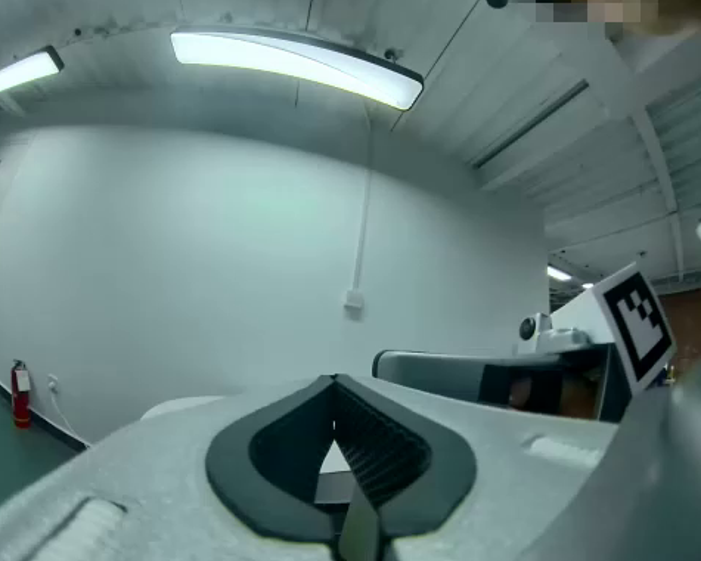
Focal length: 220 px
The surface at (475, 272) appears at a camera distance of 57.1 in.
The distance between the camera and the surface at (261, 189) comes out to 44.3 in.
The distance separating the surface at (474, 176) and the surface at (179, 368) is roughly 92.8 in.
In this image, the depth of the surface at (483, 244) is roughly 59.0 in.
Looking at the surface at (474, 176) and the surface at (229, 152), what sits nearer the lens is the surface at (229, 152).
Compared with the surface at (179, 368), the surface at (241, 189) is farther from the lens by 7.1 in.
